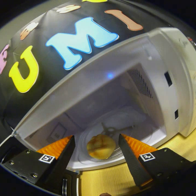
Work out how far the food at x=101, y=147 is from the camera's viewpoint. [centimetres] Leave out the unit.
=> 16
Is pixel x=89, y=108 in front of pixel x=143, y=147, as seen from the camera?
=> no
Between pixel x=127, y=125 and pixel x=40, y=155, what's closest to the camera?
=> pixel x=40, y=155
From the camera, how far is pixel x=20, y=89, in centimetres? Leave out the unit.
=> 42
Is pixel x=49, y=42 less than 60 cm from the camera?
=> yes
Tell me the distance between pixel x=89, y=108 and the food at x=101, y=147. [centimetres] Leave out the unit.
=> 21
